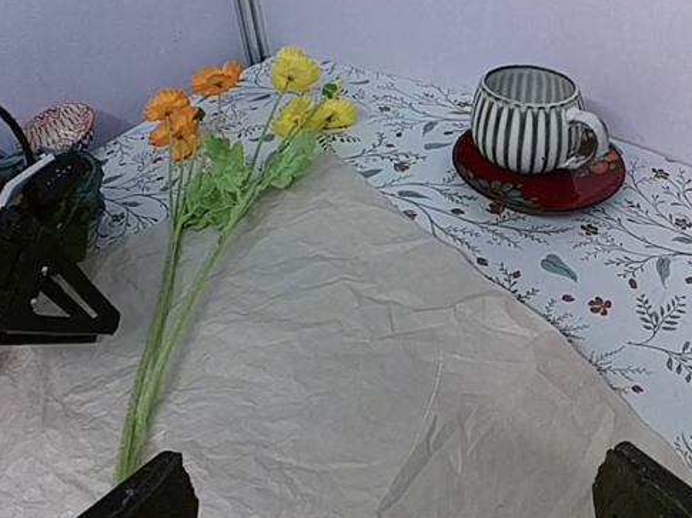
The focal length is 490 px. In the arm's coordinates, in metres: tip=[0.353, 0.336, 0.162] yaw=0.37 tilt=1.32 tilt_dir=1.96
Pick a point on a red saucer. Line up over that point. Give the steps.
Red saucer: pixel (560, 191)
Where the gripper would land: below the image
Gap right in the image ≈ 0.133 m
Gap up in the image ≈ 0.285 m
Image right, in the arm's axes = (cos(yaw), sin(yaw)) = (cos(0.37), sin(0.37)) = (0.932, 0.362)
Image up, in the arm's axes = (-sin(yaw), cos(yaw)) = (-0.362, 0.932)
Move = gap right × image right + gap up × image up = 0.133 × (0.932, 0.362) + 0.285 × (-0.362, 0.932) = (0.021, 0.314) m
New position = tip + move = (0.353, 0.336) + (0.021, 0.314) = (0.374, 0.650) m
Length of the move = √(0.021² + 0.314²) = 0.315 m
Lined up to begin with (within 0.02 m)? 0.315 ≥ 0.02, so no
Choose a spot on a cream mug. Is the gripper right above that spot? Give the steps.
Cream mug: pixel (531, 122)
Where the gripper would land: below the image
Gap right in the image ≈ 0.108 m
Gap up in the image ≈ 0.299 m
Image right, in the arm's axes = (cos(yaw), sin(yaw)) = (cos(0.37), sin(0.37)) = (0.932, 0.362)
Image up, in the arm's axes = (-sin(yaw), cos(yaw)) = (-0.362, 0.932)
Move = gap right × image right + gap up × image up = 0.108 × (0.932, 0.362) + 0.299 × (-0.362, 0.932) = (-0.008, 0.318) m
New position = tip + move = (0.353, 0.336) + (-0.008, 0.318) = (0.345, 0.654) m
Length of the move = √((-0.008)² + 0.318²) = 0.318 m
Lined up (within 0.02 m)? 0.318 ≥ 0.02, so no
